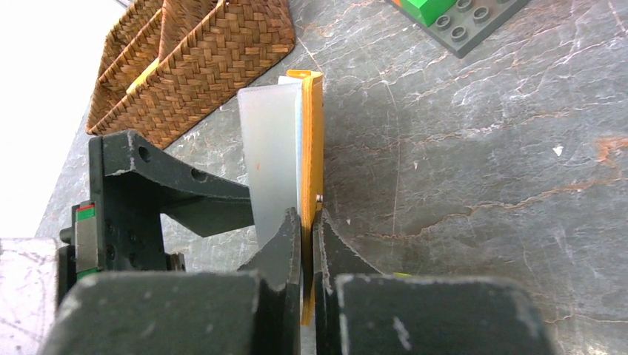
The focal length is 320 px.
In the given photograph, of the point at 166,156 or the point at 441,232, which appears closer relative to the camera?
the point at 166,156

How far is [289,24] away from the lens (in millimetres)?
319

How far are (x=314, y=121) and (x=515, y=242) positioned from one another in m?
0.12

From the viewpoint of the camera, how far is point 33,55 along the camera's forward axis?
682mm

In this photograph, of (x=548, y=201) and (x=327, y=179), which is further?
(x=327, y=179)

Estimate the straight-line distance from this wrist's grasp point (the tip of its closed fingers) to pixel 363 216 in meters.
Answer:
0.07

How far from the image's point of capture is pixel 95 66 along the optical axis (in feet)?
2.53

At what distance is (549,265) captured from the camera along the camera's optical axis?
0.485 feet

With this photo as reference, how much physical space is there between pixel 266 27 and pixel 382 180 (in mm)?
182

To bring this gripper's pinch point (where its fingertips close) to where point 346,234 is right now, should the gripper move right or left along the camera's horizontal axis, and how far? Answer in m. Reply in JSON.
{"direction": "right", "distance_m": 0.024}

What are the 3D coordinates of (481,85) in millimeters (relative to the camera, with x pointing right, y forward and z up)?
(103, 193, 57)

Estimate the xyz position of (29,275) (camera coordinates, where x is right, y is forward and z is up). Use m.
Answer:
(-0.055, 0.062, -0.019)

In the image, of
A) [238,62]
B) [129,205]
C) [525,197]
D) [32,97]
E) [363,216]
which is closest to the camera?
[129,205]

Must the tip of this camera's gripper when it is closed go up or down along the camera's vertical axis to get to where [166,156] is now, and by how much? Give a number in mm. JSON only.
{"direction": "up", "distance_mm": 27}

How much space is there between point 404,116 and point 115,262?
184 mm

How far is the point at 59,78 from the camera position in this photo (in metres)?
0.72

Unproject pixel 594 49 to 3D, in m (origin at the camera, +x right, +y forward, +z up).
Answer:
(0.146, 0.165, 0.067)

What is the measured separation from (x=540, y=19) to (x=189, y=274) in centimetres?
23.4

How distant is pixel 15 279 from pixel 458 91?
0.22 metres

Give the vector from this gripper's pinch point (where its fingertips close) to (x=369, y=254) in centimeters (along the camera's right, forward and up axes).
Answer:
(3.7, 5.3, -3.1)

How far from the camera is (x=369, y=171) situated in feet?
0.72

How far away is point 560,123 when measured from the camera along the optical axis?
163 mm

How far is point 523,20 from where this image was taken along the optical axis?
0.19 metres

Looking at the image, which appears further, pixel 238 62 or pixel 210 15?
pixel 238 62

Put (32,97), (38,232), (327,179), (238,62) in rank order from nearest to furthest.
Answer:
1. (327,179)
2. (238,62)
3. (38,232)
4. (32,97)

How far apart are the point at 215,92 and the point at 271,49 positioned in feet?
0.26

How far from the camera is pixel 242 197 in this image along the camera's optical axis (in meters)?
0.18
